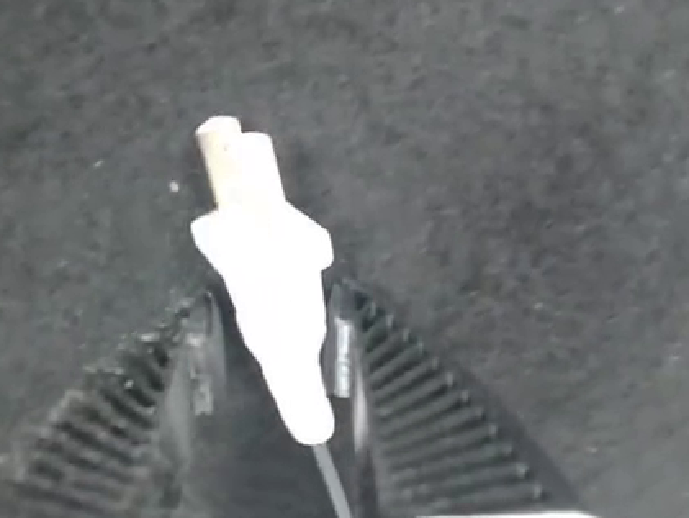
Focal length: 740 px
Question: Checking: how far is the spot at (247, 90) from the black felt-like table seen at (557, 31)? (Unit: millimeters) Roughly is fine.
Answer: Close to 49 millimeters.

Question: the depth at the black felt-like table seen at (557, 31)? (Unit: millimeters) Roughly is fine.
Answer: It's about 117 millimeters away.

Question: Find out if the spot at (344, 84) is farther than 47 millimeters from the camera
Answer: yes

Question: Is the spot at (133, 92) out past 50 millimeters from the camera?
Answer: yes

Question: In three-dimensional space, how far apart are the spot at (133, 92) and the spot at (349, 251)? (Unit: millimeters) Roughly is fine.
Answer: 43 millimeters or so.

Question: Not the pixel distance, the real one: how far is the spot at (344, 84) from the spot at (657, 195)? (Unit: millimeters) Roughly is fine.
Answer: The distance is about 60 millimeters.

